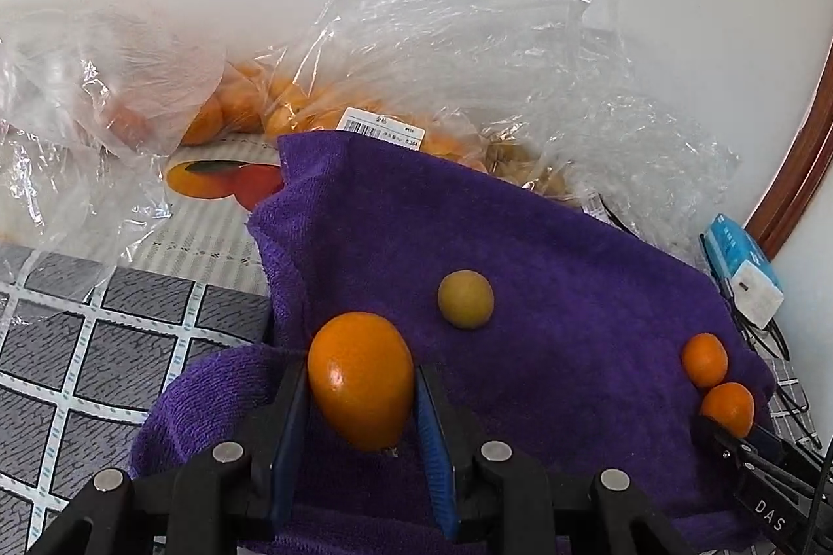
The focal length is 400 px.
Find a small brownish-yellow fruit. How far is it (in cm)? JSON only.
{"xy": [466, 295], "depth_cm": 17.5}
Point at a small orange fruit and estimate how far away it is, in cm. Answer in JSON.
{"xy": [695, 360], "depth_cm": 19.5}
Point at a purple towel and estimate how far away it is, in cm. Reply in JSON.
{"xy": [575, 375], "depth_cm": 18.2}
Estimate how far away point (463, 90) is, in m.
0.283
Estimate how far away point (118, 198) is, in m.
0.158
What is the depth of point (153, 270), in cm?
16.4
